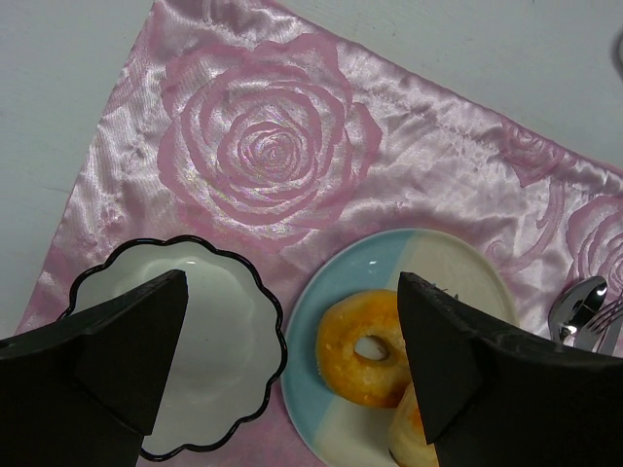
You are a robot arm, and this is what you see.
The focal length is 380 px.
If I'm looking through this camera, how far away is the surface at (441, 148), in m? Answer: 0.308 m.
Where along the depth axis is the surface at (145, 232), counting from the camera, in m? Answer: 0.267 m.
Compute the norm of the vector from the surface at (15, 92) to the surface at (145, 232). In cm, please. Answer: 12.4 cm.
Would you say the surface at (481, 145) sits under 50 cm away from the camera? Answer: Yes.
